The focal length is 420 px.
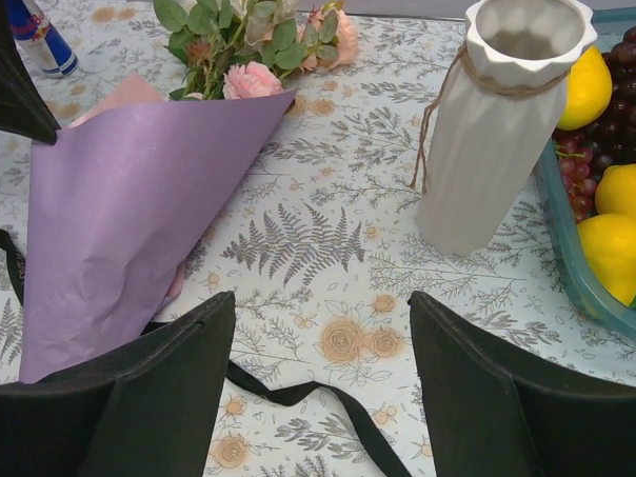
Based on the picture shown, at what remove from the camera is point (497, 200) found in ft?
1.075

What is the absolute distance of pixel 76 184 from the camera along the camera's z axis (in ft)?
1.166

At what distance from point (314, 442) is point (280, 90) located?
0.377m

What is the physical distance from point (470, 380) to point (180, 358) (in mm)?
65

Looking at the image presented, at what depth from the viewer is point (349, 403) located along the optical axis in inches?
14.60

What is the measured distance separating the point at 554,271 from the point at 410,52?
13.56 inches

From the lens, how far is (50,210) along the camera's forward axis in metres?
0.358

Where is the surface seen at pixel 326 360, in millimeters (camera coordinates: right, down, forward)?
(9, 117, 394)

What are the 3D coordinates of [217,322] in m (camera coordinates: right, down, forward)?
(-0.030, 0.026, 0.125)

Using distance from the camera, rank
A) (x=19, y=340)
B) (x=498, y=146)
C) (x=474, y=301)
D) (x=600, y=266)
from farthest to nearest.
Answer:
(x=19, y=340) → (x=474, y=301) → (x=600, y=266) → (x=498, y=146)

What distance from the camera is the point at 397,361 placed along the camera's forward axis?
387mm

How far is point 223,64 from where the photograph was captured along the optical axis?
0.498m

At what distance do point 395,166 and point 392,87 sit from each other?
0.125 metres

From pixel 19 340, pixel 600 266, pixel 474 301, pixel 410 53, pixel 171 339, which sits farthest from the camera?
pixel 410 53

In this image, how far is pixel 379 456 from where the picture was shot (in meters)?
0.349

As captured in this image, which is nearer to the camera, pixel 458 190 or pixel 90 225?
pixel 458 190

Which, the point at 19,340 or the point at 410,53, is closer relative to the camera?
the point at 19,340

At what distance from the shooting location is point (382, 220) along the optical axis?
454mm

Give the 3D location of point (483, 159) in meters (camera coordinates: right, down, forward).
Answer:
(0.115, -0.055, 0.286)

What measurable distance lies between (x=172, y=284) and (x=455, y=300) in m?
0.295

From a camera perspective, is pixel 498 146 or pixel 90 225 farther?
pixel 90 225

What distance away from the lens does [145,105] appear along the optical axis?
1.162 ft

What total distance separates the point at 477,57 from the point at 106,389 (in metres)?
0.245
